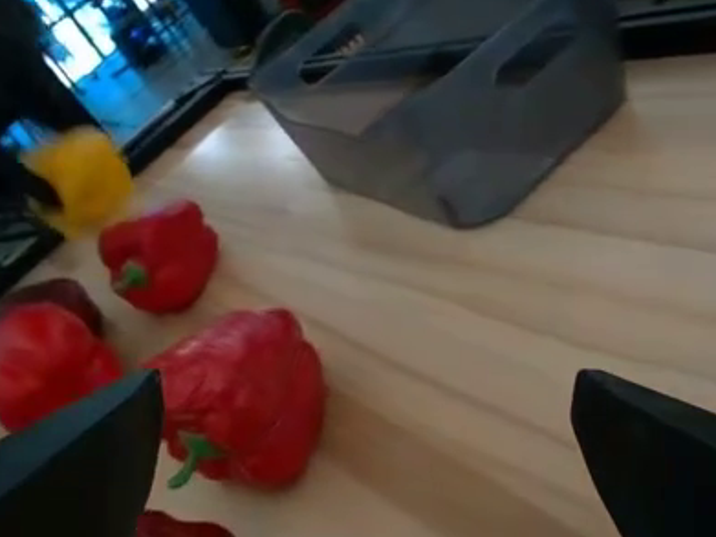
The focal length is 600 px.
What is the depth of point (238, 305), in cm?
36.6
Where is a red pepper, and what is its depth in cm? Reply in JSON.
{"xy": [156, 248], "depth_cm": 37.8}
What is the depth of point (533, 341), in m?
0.233
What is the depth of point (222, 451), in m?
0.230
